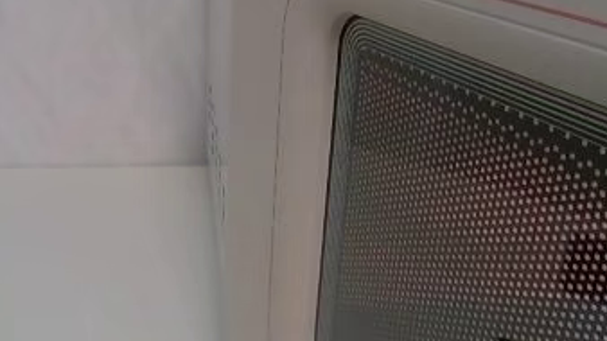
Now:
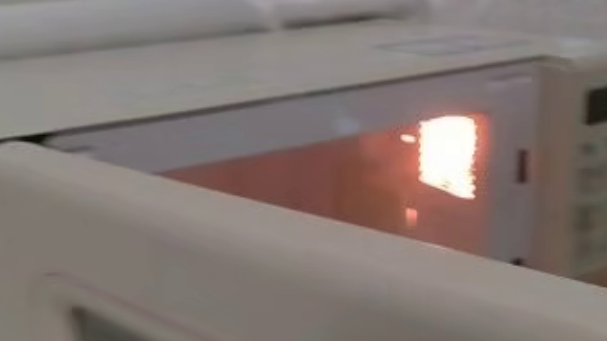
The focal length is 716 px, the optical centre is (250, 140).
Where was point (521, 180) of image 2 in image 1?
out of view
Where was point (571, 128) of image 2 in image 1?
out of view
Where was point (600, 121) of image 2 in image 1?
out of view
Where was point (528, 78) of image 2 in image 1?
out of view
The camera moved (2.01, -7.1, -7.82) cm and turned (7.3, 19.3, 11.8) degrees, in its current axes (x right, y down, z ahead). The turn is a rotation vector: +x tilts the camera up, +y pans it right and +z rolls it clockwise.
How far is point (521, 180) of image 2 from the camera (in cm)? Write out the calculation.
In image 1: out of view, so can't triangulate
Estimated depth: about 45.6 cm
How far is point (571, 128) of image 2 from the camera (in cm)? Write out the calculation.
In image 1: out of view, so can't triangulate
Estimated depth: about 45.0 cm
